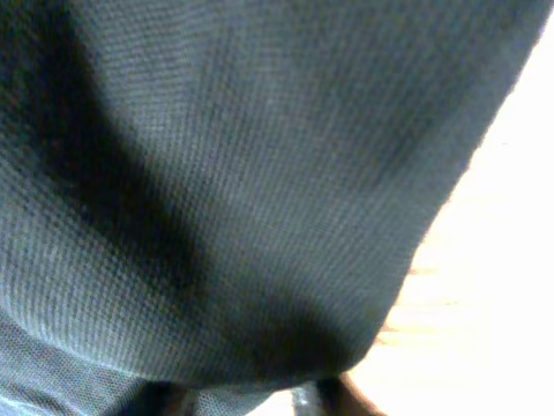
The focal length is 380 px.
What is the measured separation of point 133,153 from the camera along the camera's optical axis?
75 millimetres

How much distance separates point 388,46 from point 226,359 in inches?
2.75

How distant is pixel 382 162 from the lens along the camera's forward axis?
0.07m

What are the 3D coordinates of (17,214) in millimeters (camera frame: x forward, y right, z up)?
(72, -53, -1)

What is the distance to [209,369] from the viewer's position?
81 millimetres

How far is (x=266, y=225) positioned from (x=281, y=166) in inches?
0.53

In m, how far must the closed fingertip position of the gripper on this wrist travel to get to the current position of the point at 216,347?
0.01

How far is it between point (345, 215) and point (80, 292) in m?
0.06

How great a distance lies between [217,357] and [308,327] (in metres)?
0.02

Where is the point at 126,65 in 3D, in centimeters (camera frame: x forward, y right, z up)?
(6.9, -2.9, 2.7)

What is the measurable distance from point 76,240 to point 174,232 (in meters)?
0.02

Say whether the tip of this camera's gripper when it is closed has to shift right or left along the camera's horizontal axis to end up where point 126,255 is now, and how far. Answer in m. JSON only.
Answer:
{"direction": "left", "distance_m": 0.024}

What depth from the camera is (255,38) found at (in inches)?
2.46

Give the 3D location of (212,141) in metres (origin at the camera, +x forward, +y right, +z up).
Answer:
(0.071, -0.012, 0.013)

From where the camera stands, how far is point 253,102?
67mm

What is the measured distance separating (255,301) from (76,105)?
0.184 ft

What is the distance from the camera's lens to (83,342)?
0.263 feet

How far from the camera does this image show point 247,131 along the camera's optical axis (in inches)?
2.75

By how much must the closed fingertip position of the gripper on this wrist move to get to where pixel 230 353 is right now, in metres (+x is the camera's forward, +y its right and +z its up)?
(-0.012, -0.004, 0.002)

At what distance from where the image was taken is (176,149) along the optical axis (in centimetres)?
7.3

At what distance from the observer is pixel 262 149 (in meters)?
0.07
